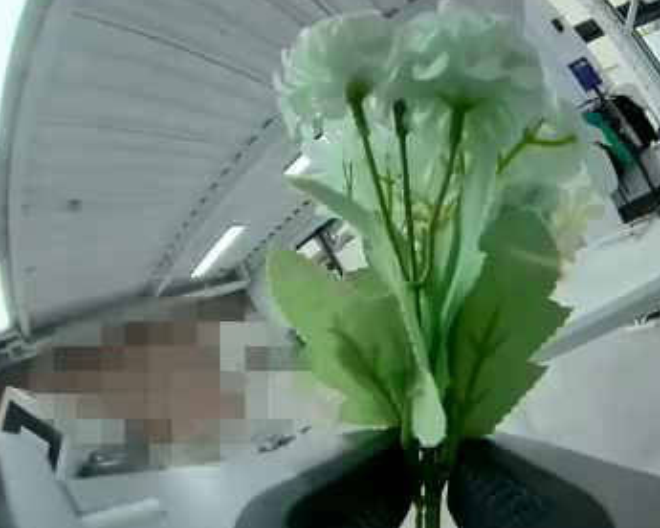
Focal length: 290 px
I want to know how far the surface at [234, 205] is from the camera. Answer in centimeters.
approximately 388.3 centimeters

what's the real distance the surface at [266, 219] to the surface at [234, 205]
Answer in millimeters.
approximately 876 millimeters

